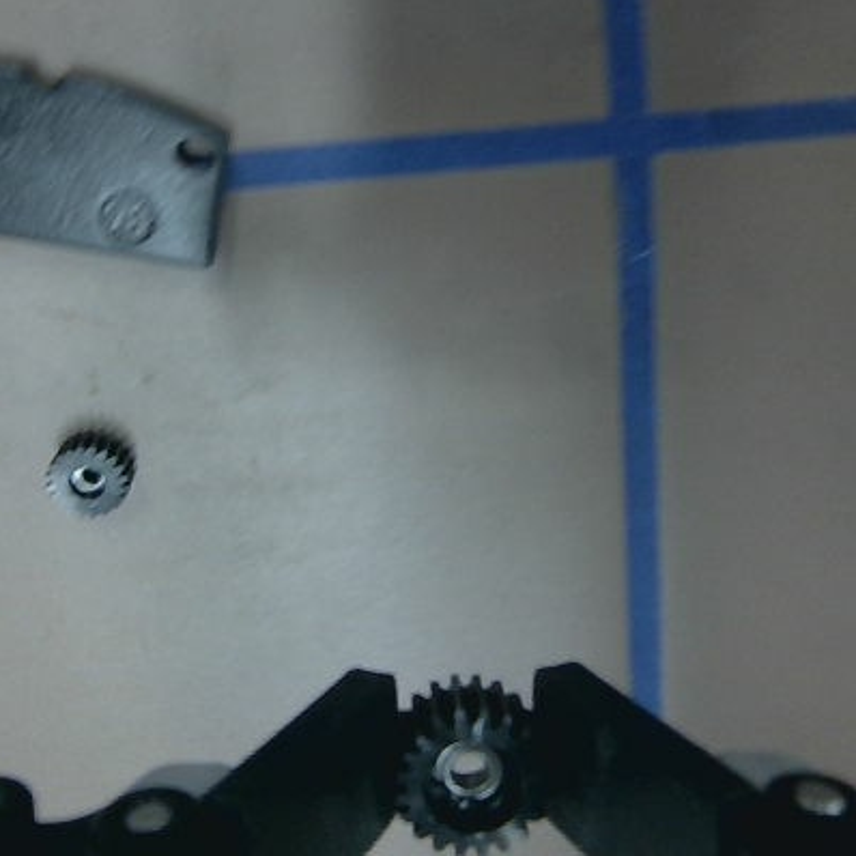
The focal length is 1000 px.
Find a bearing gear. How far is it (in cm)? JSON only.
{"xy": [91, 469], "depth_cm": 27.0}
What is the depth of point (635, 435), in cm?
27.9
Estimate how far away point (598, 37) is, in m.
0.247
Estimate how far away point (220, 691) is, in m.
0.297
